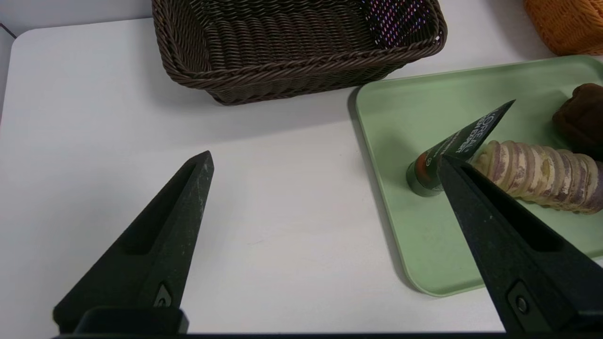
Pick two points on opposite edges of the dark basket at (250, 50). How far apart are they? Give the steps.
Actual size ≈ 27.7 cm
Opposite edges: (160, 52), (437, 52)
Apparent size = 437 − 160 = 277 px
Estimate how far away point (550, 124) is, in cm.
40.3
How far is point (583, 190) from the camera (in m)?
0.33
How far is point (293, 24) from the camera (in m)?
0.43
